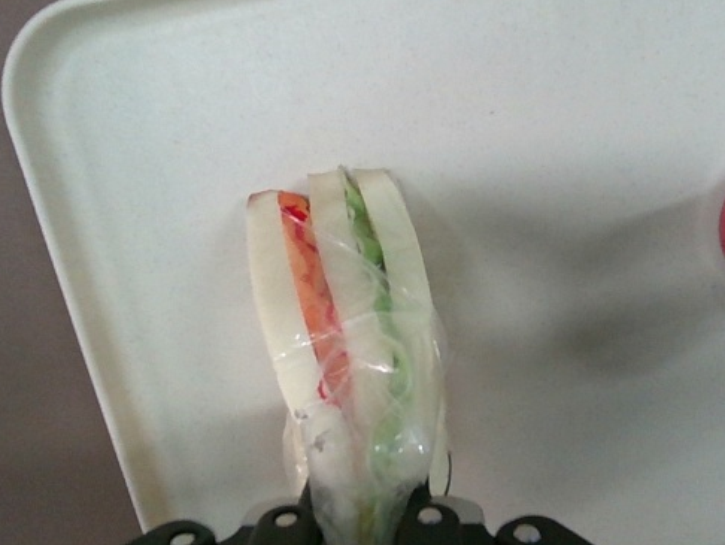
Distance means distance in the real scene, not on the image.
spatial distance point (x=46, y=190) to point (x=342, y=26): 11 cm
closer to camera (point (x=342, y=26) vs point (x=581, y=480)): point (x=342, y=26)
point (x=243, y=344) depth from viewpoint: 22 cm
